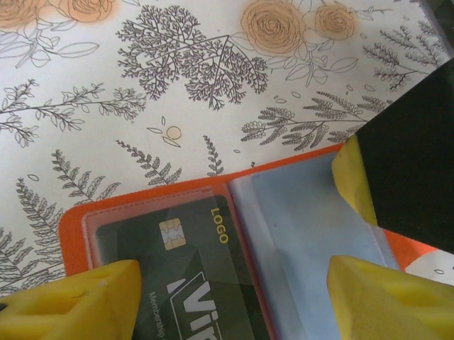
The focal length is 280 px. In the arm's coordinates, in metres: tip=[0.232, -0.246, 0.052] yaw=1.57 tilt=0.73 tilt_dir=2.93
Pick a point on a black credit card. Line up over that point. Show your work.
Black credit card: at (199, 295)
Going straight down, the gripper lands at: (224, 266)
Error right in the picture ~ -0.010 m
Error up in the picture ~ -0.011 m
Picture right, in the arm's axes = (cos(yaw), sin(yaw)) = (cos(1.57), sin(1.57)) = (0.001, 1.000)
Picture up, in the arm's axes = (-sin(yaw), cos(yaw)) = (-1.000, 0.001)
Move = error right * picture right + error up * picture up = -0.010 * (0.001, 1.000) + (-0.011) * (-1.000, 0.001) = (0.011, -0.010) m
Target = tip + move = (0.232, -0.246) + (0.011, -0.010) = (0.243, -0.256) m
Distance to move = sqrt(0.011**2 + (-0.010)**2) = 0.015 m
Lined up before the move (within 0.02 m)? 0.015 < 0.02, so yes
